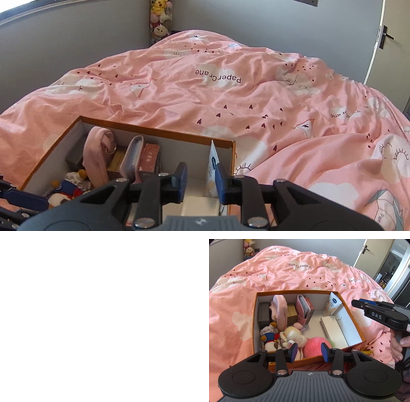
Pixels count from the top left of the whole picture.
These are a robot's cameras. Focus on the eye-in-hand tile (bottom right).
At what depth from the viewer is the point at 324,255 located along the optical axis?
96.0 centimetres

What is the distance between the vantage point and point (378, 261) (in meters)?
1.535

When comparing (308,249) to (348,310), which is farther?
(308,249)

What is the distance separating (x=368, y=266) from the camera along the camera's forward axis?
171.0 centimetres

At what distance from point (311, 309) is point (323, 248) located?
6.715 feet

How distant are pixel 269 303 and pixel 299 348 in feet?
0.581

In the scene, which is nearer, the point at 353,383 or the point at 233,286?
the point at 353,383

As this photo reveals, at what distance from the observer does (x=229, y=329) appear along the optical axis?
0.188 m

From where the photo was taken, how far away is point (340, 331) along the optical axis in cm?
34.9

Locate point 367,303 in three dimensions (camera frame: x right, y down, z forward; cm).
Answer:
(12.2, -4.0, 16.7)

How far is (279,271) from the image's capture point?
0.522m

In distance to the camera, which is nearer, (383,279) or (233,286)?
(233,286)

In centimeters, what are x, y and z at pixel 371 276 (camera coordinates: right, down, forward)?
(170.9, -128.0, 195.8)

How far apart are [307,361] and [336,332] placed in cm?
19.1

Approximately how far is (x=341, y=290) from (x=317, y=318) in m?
0.283

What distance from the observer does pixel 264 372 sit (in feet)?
0.180

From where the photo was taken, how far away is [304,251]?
63.69 inches
